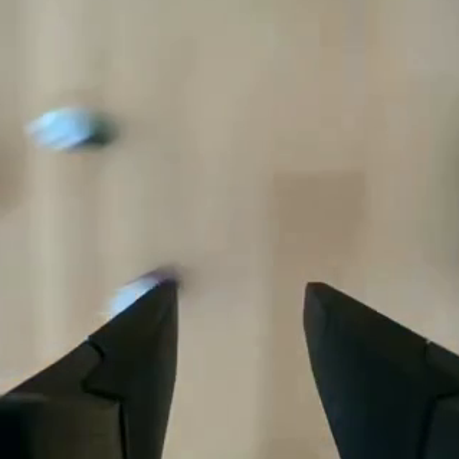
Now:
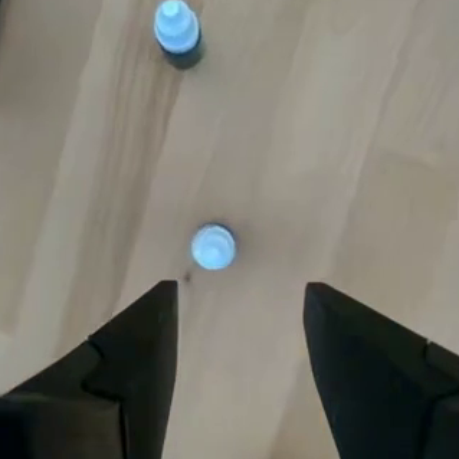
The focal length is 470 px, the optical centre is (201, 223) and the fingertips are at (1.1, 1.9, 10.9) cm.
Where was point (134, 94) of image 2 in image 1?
[72, 182]
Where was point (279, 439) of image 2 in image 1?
[264, 441]
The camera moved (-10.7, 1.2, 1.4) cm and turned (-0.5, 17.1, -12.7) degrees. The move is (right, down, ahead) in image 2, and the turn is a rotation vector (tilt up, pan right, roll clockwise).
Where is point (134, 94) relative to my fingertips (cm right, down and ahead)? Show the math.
Same point in image 1: (72, 182)
Lens distortion: small
With the camera's turn undone = (72, 182) rotated by (0.5, -17.1, 12.7) degrees = (-81, 124)
Shift in x = -81 - 134 = -215 px
Pixels from centre = -81 - 201 = -282 px
Depth = (focal length * move right - pixels from centre * move ahead) / shift = (470 * (-10.7) - (-282) * 1.4) / (-215) = (-5029 - (-394.8)) / (-215) = -4634.2 / (-215) = 21.6 cm
Right of the camera = (x - centre x) * depth / focal length = (134 - 201) * 21.6 / 470 = -3.1 cm
Down from the camera = (y - centre y) * depth / focal length = (94 - 223) * 21.6 / 470 = -5.9 cm
Offset = (right, down, depth) - fingertips = (-3.1, -5.9, 21.6) - (1.1, 1.9, 10.9) = (-4.2, -7.8, 10.7) cm
Between the fingers? no
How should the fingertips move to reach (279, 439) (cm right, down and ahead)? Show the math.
Same point in image 1: (264, 441)
Lens distortion: small
With the camera's turn undone = (264, 441) rotated by (0.5, -17.1, 12.7) degrees = (74, 433)
Shift in x = 74 - 279 = -205 px
Pixels from centre = 74 - 201 = -127 px
Depth = (focal length * move right - pixels from centre * move ahead) / shift = (470 * (-10.7) - (-127) * 1.4) / (-205) = (-5029 - (-177.8)) / (-205) = -4851.2 / (-205) = 23.7 cm
Right of the camera = (x - centre x) * depth / focal length = (279 - 201) * 23.7 / 470 = 3.9 cm
Down from the camera = (y - centre y) * depth / focal length = (439 - 223) * 23.7 / 470 = 10.9 cm
Offset = (right, down, depth) - fingertips = (3.9, 10.9, 23.7) - (1.1, 1.9, 10.9) = (2.8, 9.0, 12.8) cm
Between the fingers? no
